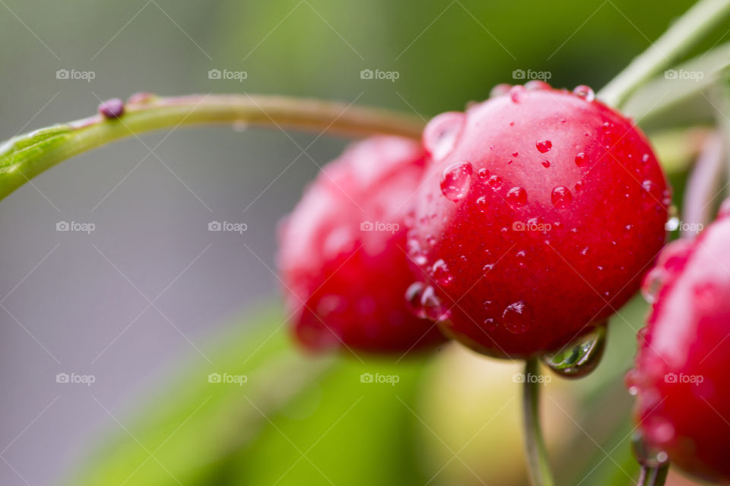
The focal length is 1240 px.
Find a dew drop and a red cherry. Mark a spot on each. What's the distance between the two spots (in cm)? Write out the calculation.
Dew drop: pixel (579, 355), depth ≈ 9.0 cm
Red cherry: pixel (536, 217), depth ≈ 8.5 cm
Gap across the image ≈ 1.1 cm
Depth gap = 9.0 − 8.5 = 0.5 cm
Distance = √(gap across the image² + depth gap²) = √(1.1² + 0.5²) = 1.2 cm
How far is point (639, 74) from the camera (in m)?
0.09
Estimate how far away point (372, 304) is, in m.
0.12
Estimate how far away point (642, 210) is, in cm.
8.7
